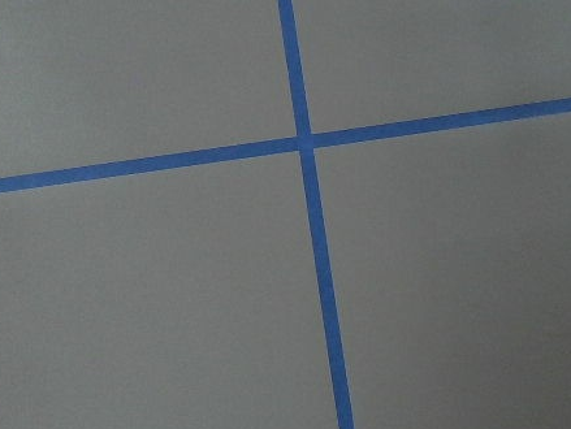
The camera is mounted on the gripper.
Measured from the camera, the spot at pixel (x=78, y=399) is 0.41 metres away.
From the viewpoint of this photo, the spot at pixel (x=526, y=415) is 0.39 metres away.
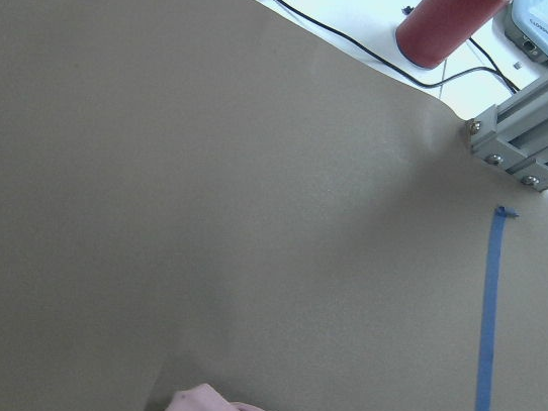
Measured from the camera, the spot at pixel (x=160, y=111) is 0.25 metres away.
From the viewpoint of this photo, the spot at pixel (x=353, y=107) is 0.31 metres away.
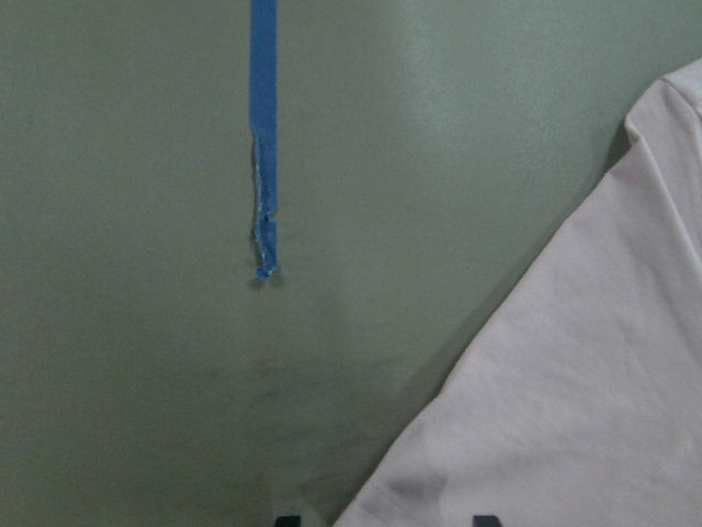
Measured from the camera, the spot at pixel (x=157, y=376) is 0.17 metres away.
From the viewpoint of this photo, the spot at pixel (x=490, y=206) is 0.20 metres away.
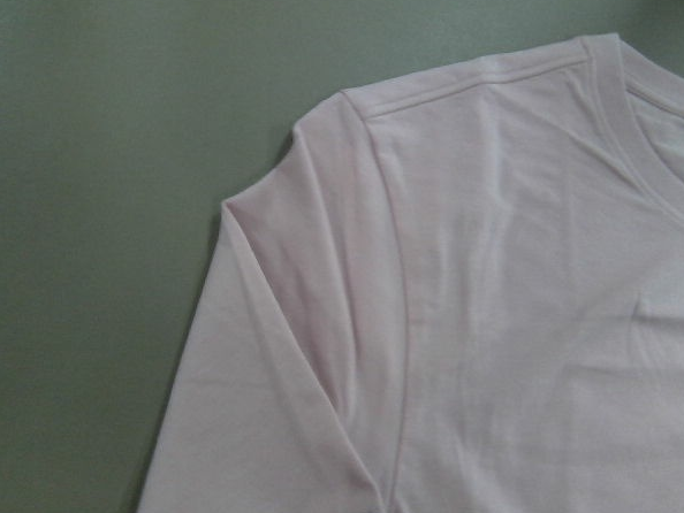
Measured from the camera, the spot at pixel (x=43, y=117) is 0.20 metres away.
From the viewpoint of this photo, the spot at pixel (x=139, y=183) is 0.20 metres away.
